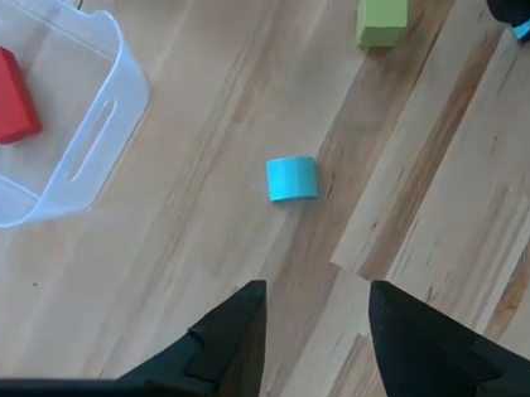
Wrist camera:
Approaching the small teal block seen at (289, 170) to sweep it over to the yellow-green block seen at (384, 27): come at it from the left or right, in camera terms?
=> Left
In the picture, if the small teal block seen at (289, 170) slid a little to the left, would the sideways gap between the small teal block seen at (289, 170) and the yellow-green block seen at (384, 27) widen?
=> Yes
